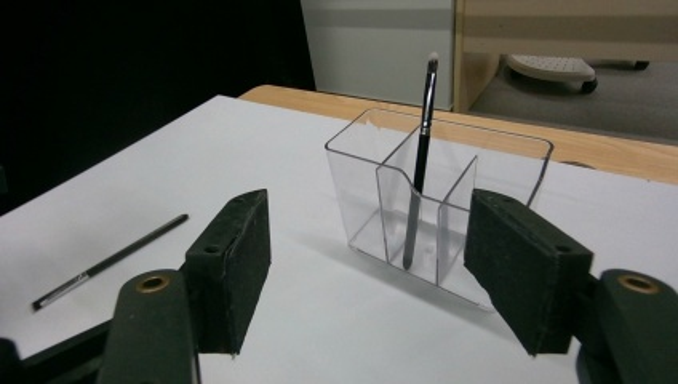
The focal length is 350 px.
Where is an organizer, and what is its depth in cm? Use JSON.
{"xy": [494, 160], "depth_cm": 22.6}
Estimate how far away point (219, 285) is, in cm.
6.9
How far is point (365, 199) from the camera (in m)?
0.243
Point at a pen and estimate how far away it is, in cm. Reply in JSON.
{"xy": [69, 285], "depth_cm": 31.2}
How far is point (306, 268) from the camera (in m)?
0.288
